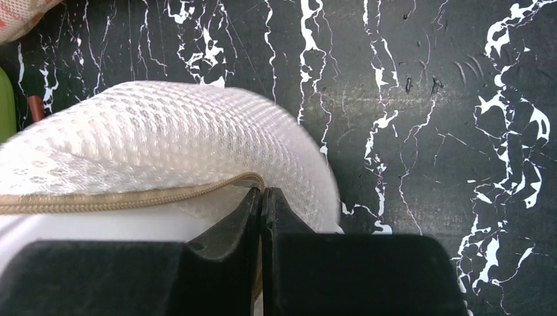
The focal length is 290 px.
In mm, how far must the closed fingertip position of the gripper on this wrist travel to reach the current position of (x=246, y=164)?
23

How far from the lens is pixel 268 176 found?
16.9 cm

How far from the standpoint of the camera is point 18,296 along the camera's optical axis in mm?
30

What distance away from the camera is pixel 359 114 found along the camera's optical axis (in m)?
0.252

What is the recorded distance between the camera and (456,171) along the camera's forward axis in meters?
0.236

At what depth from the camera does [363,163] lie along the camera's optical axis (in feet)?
0.833

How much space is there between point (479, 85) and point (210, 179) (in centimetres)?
22.4

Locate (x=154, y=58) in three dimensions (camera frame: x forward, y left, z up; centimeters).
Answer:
(29.9, 13.1, 10.7)

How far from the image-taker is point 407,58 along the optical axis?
239 mm

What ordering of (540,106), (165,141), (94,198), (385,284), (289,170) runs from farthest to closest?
(540,106)
(289,170)
(165,141)
(94,198)
(385,284)

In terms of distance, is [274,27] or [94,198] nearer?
[94,198]

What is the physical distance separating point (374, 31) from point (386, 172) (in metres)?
0.123

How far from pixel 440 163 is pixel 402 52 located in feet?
0.325

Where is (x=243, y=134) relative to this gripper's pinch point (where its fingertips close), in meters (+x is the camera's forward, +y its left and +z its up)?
(0.021, 0.013, 0.033)

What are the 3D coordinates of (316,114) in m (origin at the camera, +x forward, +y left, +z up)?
(0.261, -0.034, 0.043)

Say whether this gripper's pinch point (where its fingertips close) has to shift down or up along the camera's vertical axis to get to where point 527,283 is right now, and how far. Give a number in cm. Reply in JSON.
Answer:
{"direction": "down", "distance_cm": 8.2}

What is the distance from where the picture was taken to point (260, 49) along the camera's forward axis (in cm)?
27.0

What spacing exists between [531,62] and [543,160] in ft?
0.251

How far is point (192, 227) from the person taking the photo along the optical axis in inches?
5.60

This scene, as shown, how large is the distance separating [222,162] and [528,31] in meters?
0.252

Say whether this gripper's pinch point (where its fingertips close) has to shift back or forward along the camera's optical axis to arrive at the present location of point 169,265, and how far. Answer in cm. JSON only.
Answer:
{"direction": "back", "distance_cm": 11.6}

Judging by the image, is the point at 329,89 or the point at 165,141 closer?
the point at 165,141

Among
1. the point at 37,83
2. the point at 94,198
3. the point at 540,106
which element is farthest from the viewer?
the point at 37,83

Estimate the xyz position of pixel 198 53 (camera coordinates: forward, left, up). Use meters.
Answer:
(0.286, 0.081, 0.108)

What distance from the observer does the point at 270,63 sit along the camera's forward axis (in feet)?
0.880

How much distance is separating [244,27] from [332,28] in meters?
0.084

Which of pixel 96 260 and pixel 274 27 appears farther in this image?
pixel 274 27
